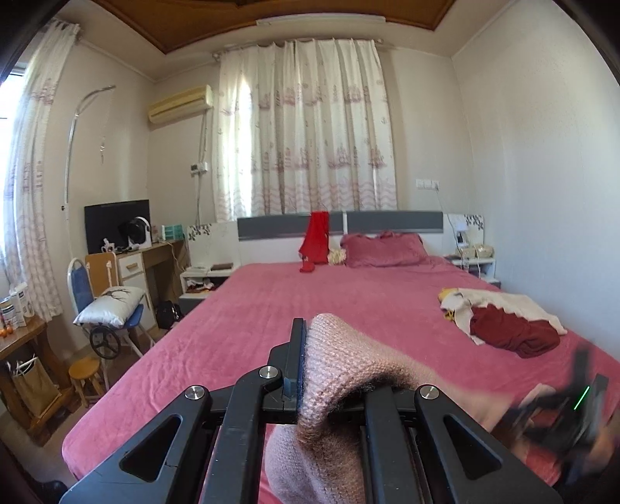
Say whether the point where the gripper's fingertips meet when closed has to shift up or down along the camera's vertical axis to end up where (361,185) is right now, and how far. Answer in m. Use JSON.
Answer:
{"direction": "up", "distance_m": 0.713}

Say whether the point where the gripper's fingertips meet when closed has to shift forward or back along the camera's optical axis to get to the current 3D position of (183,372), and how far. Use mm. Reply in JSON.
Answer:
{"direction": "forward", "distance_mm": 478}

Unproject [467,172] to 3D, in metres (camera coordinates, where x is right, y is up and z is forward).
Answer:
(1.657, 0.947, 1.970)

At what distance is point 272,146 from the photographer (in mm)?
1903

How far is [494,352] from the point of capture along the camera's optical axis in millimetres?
566

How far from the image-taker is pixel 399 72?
1.759 metres

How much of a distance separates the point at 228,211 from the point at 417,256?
1.669 metres

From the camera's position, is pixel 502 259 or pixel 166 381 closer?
pixel 166 381

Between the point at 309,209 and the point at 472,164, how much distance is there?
5.971 ft

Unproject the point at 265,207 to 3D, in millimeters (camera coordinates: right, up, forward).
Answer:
(-385, 490, 2033)

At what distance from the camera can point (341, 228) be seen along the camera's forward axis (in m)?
2.031

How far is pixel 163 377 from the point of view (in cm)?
57.2

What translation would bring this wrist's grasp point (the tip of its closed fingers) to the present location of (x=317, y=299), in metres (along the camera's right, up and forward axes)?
(0.040, -0.145, 1.049)

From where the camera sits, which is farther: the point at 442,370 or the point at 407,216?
the point at 407,216

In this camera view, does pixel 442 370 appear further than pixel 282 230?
No

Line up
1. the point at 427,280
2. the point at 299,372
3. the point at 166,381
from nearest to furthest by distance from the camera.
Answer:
1. the point at 299,372
2. the point at 166,381
3. the point at 427,280

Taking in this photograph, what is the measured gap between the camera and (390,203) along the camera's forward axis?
6.594 ft

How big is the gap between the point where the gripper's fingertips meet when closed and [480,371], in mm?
686

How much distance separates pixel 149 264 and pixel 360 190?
1916 millimetres

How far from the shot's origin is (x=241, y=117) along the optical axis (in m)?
1.850

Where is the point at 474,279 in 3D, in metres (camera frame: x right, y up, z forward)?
(1.075, -0.105, 1.294)

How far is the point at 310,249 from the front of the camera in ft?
6.439

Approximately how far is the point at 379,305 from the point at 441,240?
4.570 ft

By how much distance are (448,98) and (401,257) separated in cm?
190.7

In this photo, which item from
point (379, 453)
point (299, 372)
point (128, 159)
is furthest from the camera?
point (128, 159)

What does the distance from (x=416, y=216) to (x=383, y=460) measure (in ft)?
7.340

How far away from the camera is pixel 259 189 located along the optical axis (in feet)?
6.535
